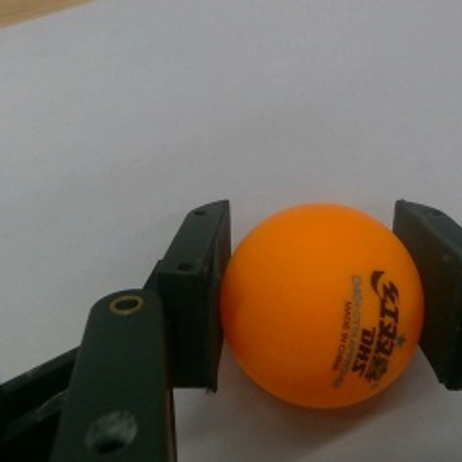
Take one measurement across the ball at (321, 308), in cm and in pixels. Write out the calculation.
Physical span ≈ 3.2 cm
Endpoints: (321, 205), (321, 407)
Apparent span = 407 - 205 = 202 px
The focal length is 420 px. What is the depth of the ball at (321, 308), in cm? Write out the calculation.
Distance from the camera = focal length × physical span / apparent span = 420 × 3.2 / 202 = 6.7 cm
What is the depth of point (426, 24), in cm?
16.0
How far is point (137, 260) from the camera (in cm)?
11.3
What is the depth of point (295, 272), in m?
0.062
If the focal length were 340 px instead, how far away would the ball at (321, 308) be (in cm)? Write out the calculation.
Distance from the camera = focal length × physical span / apparent span = 340 × 3.2 / 202 = 5.4 cm
